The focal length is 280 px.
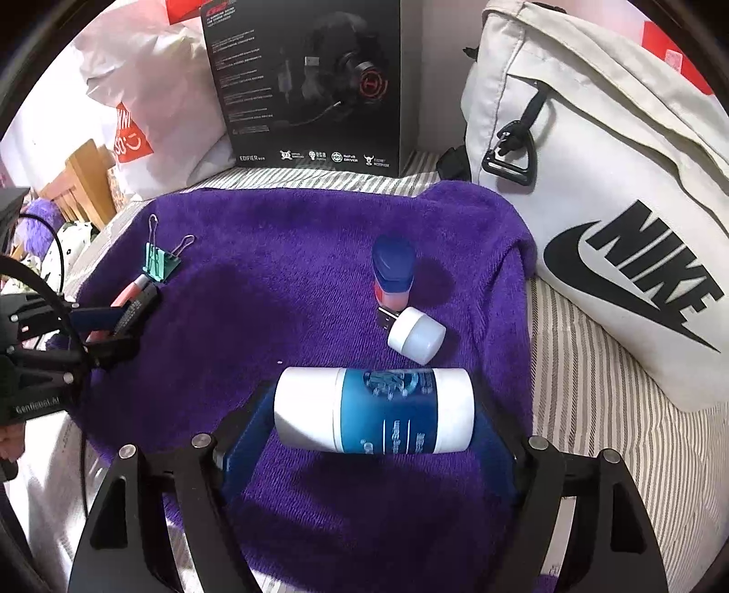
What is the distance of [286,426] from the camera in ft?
0.314

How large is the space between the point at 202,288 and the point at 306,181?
0.153 meters

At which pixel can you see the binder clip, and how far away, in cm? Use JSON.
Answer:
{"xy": [161, 262], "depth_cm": 18.0}

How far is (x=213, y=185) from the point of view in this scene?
0.930ft

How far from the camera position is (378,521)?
0.320 feet

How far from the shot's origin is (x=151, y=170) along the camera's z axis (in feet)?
0.772

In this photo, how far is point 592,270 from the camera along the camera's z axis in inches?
4.96

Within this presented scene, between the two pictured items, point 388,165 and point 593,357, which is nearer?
point 593,357

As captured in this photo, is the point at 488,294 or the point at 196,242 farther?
the point at 196,242

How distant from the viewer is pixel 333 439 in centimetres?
9.4

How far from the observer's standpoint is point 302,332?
6.09 inches

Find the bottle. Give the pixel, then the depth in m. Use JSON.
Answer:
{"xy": [378, 411], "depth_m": 0.093}

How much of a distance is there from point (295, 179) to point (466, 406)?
272 millimetres

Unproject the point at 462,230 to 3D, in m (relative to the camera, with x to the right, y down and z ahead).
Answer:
(0.057, -0.050, 0.163)

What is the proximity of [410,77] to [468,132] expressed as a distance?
9.6cm

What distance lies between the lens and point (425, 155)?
0.294 meters

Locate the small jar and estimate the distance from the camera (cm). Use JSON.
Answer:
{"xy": [394, 269], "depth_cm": 13.6}

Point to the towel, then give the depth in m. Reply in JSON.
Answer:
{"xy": [283, 237], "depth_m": 0.198}

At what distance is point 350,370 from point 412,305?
0.069 meters

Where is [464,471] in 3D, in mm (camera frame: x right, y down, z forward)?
(43, 73, 107)

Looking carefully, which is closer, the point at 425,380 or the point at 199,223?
the point at 425,380
